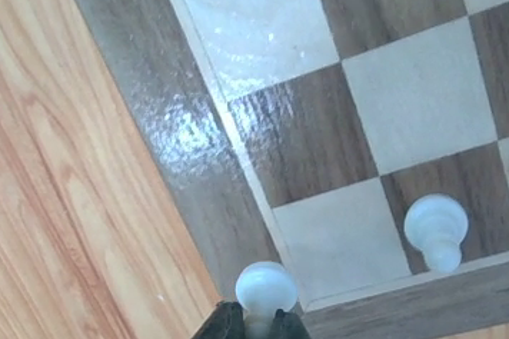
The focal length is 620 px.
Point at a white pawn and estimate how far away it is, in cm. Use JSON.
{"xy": [438, 222], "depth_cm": 15.3}
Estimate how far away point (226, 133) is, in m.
0.157
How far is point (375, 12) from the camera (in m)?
0.139
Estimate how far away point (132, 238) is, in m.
0.205
